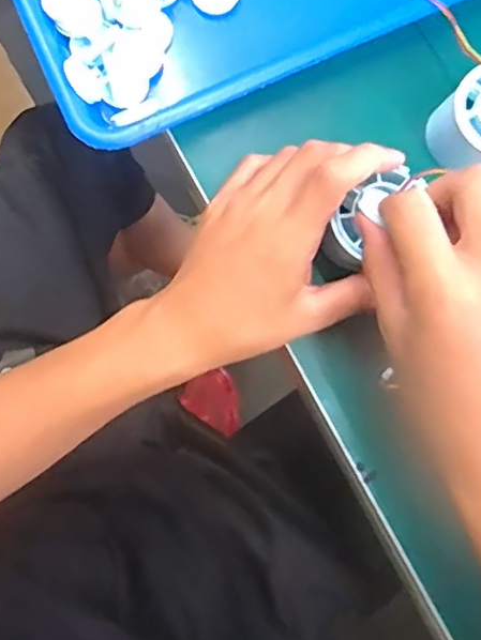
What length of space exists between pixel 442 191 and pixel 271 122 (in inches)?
5.76

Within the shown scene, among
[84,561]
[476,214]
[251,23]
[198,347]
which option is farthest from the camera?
[84,561]

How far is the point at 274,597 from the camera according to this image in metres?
0.535

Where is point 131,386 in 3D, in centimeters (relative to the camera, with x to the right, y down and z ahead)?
(-6.2, 3.5, 36.2)

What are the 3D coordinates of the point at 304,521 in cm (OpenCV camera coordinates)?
(4.5, 14.7, 53.1)

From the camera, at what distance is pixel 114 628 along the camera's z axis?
0.412 metres

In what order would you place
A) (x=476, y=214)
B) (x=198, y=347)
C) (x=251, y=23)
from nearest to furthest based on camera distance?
(x=476, y=214), (x=198, y=347), (x=251, y=23)

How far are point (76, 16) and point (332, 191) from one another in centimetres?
19.7

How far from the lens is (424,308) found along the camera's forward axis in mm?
279

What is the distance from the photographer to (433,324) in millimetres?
279

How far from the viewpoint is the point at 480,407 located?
286mm

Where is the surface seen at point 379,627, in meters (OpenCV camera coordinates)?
(0.193, 0.433, 1.064)

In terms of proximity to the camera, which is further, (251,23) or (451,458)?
(251,23)

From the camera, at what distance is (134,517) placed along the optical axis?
1.628ft

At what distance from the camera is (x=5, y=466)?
0.376 m

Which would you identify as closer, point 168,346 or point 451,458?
point 451,458

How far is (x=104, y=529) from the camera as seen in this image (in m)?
0.475

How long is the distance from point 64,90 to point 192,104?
78mm

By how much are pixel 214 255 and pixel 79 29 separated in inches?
6.60

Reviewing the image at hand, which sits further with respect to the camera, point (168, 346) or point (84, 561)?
point (84, 561)

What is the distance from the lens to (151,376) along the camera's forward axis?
1.178 feet

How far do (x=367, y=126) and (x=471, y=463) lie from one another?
221 mm

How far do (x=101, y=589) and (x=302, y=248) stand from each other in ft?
0.867
